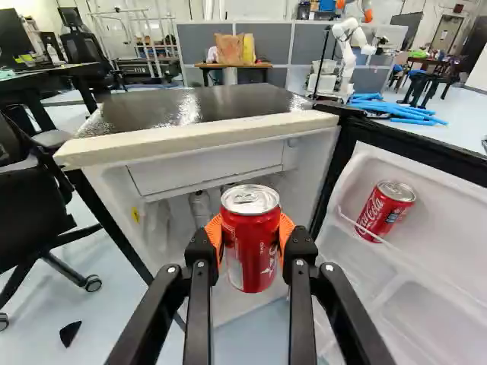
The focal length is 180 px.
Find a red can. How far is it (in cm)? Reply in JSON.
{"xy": [251, 209], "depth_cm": 15.0}
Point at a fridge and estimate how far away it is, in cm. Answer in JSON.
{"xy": [418, 281], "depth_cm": 28.1}
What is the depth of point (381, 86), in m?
3.121
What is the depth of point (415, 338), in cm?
32.1
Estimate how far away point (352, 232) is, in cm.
34.2
